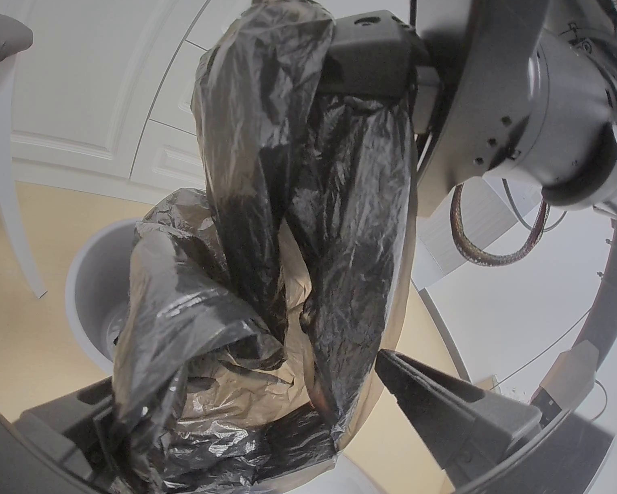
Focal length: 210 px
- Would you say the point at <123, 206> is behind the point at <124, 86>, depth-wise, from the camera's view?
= Yes
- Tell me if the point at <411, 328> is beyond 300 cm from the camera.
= No
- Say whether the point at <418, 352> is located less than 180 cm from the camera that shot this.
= Yes
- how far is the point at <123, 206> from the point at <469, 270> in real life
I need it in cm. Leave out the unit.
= 246.3
